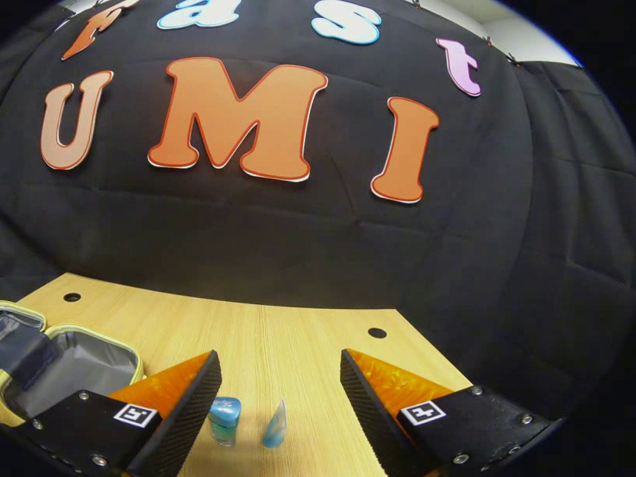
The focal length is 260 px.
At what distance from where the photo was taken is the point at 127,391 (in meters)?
0.068

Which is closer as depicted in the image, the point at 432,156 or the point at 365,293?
the point at 432,156

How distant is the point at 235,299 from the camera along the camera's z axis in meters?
0.580

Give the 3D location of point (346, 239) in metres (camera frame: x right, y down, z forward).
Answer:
(0.065, 0.003, 0.574)

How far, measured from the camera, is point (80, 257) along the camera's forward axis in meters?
0.439

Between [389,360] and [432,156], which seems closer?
[389,360]

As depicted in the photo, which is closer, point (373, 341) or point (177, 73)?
point (177, 73)

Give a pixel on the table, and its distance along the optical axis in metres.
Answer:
(282,322), 0.553 metres

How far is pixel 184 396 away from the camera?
0.252 ft

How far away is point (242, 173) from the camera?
468mm

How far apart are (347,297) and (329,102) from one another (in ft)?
1.755

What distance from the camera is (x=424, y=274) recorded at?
663 millimetres

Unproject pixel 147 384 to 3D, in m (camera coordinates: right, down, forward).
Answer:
(-0.077, 0.080, 0.079)

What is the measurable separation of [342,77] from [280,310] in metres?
0.652

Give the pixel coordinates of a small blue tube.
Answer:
(274, 423)

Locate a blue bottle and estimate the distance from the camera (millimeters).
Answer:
(225, 420), 173 millimeters

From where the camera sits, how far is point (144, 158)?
40.6 centimetres

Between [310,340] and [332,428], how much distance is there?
0.805 feet

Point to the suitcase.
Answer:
[47, 353]

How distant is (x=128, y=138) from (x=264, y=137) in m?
0.300

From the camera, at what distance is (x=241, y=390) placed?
0.322 metres
